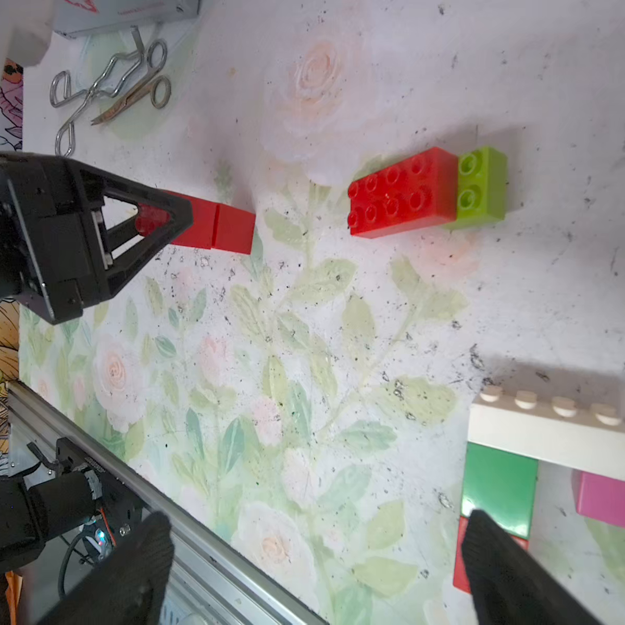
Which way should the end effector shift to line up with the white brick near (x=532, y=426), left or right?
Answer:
Right.
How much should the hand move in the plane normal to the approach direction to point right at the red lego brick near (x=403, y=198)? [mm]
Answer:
Right: 46 mm, then up: 61 mm.
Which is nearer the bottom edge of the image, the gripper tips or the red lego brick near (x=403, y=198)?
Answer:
The gripper tips.
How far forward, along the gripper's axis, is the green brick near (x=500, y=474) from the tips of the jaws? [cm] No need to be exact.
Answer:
6 cm.
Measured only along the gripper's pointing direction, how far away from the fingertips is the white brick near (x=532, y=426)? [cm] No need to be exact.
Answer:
7 cm.
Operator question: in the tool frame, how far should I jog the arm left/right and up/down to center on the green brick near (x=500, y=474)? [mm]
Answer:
Right: 90 mm, then down: 51 mm.
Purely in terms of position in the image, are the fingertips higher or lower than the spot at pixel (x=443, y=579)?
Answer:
Higher.
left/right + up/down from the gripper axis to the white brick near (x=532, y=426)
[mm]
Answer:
Right: 100 mm, then down: 25 mm.
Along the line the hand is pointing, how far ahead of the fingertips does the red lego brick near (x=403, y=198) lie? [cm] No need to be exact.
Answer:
14 cm.
